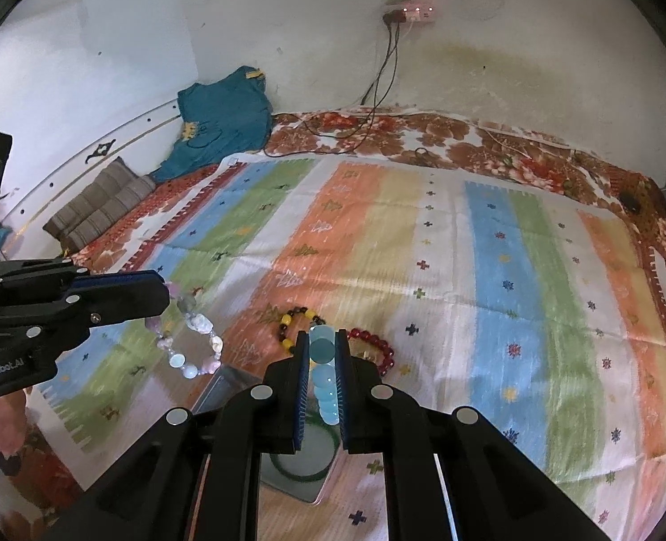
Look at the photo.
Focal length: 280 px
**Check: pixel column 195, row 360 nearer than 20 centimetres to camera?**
nope

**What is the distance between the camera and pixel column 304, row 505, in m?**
0.190 metres

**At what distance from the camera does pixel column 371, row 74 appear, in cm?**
78.4 centimetres

